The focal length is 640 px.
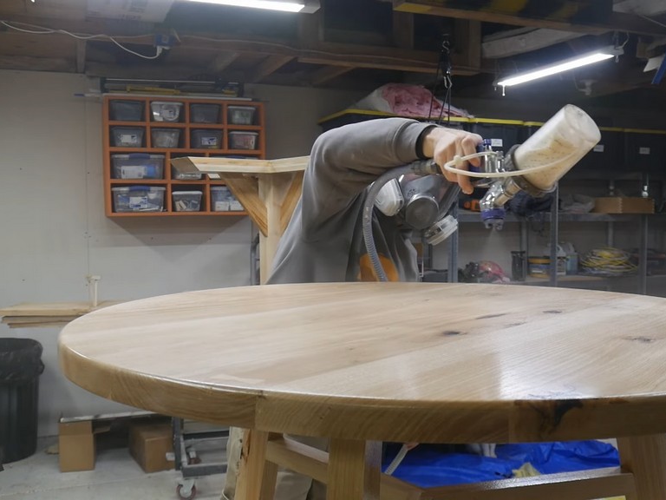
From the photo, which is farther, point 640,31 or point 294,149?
point 294,149

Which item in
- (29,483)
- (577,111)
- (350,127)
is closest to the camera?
(577,111)

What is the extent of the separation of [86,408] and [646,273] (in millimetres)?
4401

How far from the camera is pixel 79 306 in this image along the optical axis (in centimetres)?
366

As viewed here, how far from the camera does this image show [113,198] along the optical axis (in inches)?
156

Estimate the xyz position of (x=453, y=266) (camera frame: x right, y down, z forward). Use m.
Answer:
(0.81, 0.11, 4.26)

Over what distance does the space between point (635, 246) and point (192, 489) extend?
4.36 metres

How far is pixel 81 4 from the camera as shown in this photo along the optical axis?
9.97ft

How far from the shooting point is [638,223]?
5535 mm

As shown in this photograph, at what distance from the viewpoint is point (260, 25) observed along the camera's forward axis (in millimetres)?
3677

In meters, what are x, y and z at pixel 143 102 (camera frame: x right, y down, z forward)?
(-1.15, -0.89, 3.92)

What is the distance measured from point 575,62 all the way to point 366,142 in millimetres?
2856

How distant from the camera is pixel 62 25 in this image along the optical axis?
3309mm

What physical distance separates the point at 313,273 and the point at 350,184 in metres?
0.37

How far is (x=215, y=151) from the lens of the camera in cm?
402

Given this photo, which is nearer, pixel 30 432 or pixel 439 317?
pixel 439 317

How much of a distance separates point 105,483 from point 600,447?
2672 mm

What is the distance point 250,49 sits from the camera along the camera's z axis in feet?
11.6

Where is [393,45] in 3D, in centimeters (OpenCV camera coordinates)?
(38, -127, 396)

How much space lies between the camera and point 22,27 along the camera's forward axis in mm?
3266

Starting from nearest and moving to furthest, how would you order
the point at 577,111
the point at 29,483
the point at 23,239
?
the point at 577,111 → the point at 29,483 → the point at 23,239

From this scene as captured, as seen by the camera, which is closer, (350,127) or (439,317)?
(439,317)

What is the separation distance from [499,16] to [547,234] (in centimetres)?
255
